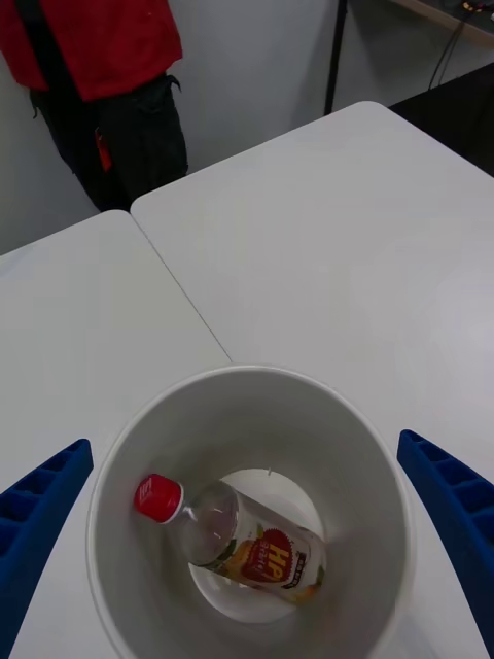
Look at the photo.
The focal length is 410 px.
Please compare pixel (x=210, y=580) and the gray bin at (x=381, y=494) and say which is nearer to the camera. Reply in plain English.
Between pixel (x=210, y=580) and the gray bin at (x=381, y=494), the one more in the foreground is the gray bin at (x=381, y=494).
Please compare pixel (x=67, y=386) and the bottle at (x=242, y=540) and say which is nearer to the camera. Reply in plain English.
Between pixel (x=67, y=386) and the bottle at (x=242, y=540), the one more in the foreground is the bottle at (x=242, y=540).
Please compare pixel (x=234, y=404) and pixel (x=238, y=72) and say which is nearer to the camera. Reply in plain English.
Between pixel (x=234, y=404) and pixel (x=238, y=72), the one more in the foreground is pixel (x=234, y=404).
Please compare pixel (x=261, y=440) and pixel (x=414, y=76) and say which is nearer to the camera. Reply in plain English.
Between pixel (x=261, y=440) and pixel (x=414, y=76), the one more in the foreground is pixel (x=261, y=440).
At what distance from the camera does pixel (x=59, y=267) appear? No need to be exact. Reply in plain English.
Looking through the camera, pixel (x=59, y=267) is about 671 millimeters away.
